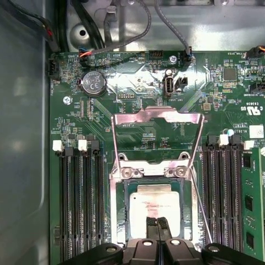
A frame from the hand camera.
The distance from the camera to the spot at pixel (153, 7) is 0.21 meters.
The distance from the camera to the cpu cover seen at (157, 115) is 0.14 meters.
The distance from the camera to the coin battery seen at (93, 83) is 0.19 meters.
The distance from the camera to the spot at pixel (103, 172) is 0.19 meters.
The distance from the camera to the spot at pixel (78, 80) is 0.19 meters.
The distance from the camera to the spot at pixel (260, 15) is 0.21 meters.
